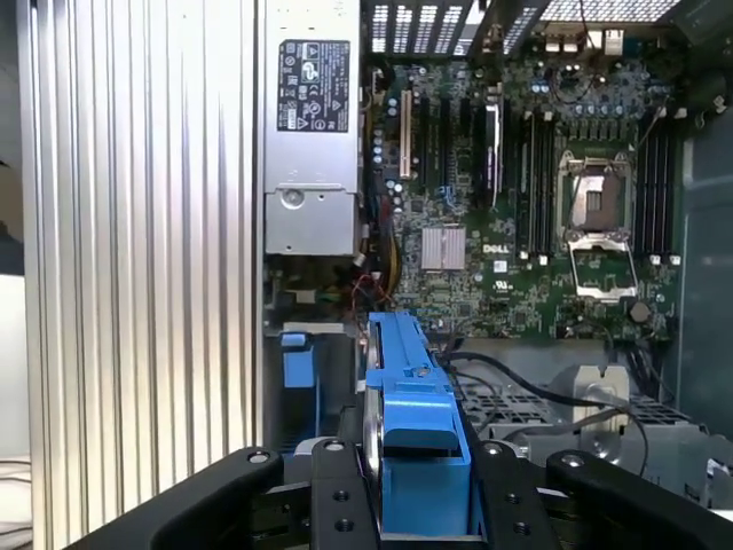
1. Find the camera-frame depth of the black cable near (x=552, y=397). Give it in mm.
Roughly 421 millimetres.
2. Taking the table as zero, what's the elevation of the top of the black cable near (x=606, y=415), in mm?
Roughly 127 millimetres.
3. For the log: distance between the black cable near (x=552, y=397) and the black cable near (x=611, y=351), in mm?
Roughly 123 millimetres.
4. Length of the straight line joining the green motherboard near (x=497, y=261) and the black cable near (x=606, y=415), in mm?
Roughly 175 millimetres.
